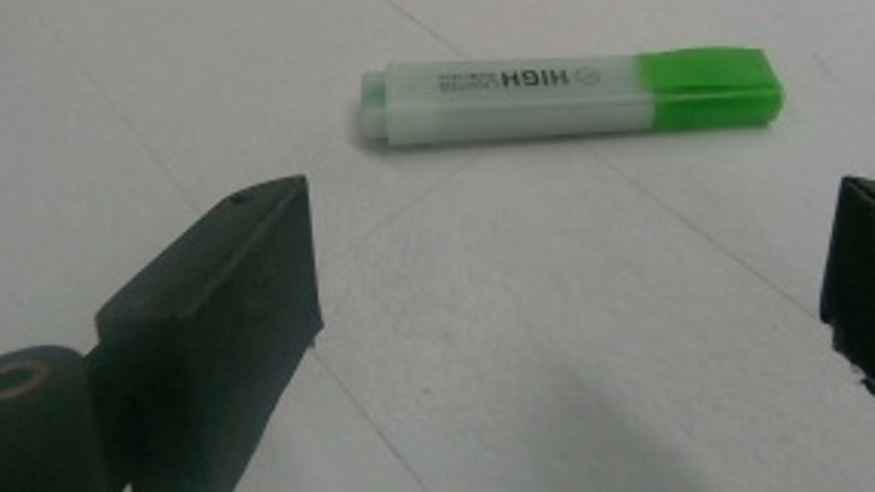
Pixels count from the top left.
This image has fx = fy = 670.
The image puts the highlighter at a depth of 18.8cm.
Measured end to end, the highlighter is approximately 12.1cm.
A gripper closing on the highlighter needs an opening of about 2.3cm.
